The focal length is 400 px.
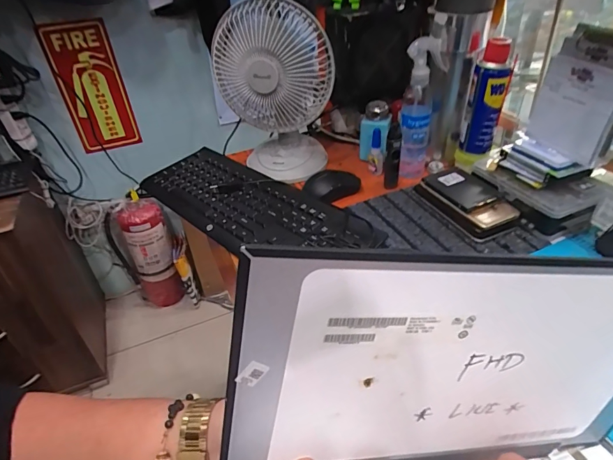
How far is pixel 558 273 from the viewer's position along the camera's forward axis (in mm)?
210

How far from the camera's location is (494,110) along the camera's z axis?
583mm

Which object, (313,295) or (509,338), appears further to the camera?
(509,338)

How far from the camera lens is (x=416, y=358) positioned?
0.23m

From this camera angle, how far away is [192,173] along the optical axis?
730 millimetres

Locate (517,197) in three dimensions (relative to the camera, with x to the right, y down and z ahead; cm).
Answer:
(28.8, -4.4, 54.1)

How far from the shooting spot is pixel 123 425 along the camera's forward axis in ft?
0.97

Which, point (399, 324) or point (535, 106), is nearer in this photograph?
point (399, 324)

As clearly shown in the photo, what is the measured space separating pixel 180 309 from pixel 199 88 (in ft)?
2.69

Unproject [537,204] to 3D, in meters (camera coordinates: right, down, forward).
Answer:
(0.303, -0.033, 0.520)

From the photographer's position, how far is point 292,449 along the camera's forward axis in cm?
25.7

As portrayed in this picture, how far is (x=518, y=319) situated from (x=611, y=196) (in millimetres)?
409

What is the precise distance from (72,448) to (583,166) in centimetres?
61.9

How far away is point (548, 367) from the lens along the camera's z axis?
256mm

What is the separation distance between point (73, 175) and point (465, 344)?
1427mm

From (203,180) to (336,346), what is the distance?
54.9 centimetres

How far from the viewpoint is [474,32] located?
22.63 inches

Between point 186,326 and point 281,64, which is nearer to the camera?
point 281,64

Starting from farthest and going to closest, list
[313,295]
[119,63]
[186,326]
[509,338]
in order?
1. [186,326]
2. [119,63]
3. [509,338]
4. [313,295]

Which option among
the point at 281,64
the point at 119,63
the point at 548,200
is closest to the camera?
the point at 548,200

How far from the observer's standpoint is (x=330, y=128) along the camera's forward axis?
84.3cm

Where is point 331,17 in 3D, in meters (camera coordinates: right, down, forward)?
(0.042, -0.352, 0.660)

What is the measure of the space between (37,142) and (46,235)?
319 millimetres
